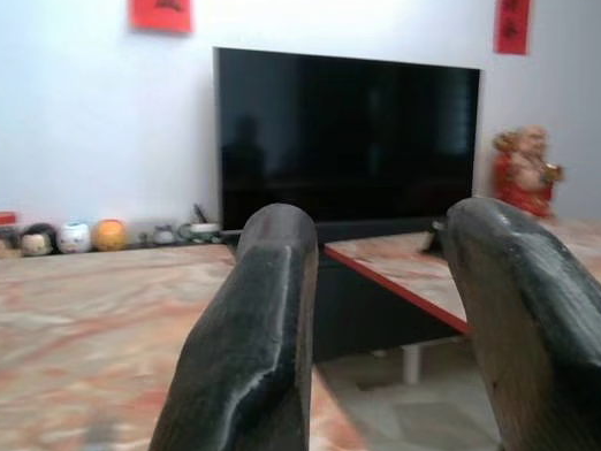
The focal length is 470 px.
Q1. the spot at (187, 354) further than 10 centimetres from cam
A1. No

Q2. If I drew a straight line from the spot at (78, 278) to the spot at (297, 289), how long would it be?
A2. Approximately 87.0 centimetres

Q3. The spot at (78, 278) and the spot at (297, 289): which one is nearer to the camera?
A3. The spot at (297, 289)

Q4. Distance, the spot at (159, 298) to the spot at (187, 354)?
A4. Approximately 70.2 centimetres

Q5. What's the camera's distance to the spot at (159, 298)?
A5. Approximately 72.7 centimetres

